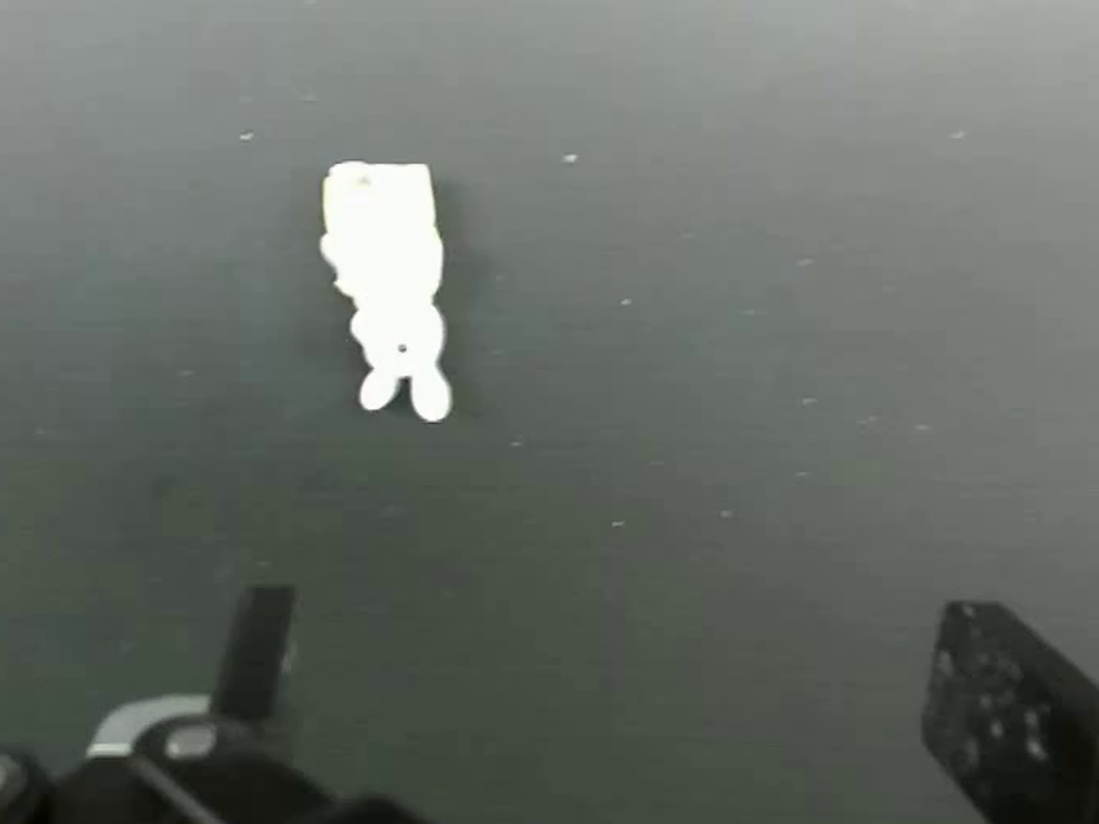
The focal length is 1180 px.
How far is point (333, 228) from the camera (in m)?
0.440
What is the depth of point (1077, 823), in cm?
12.8
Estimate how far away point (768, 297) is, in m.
0.465
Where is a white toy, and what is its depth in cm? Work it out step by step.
Position in the image: (391, 267)
Edges: (377, 164), (390, 401)
Size in the image = √((390 - 377)² + (401 - 164)²) = 237 px
Real size ≈ 9.3 cm
Depth = focal length × real size / size in the image = 1180 × 9.3 / 237 = 46.3 cm
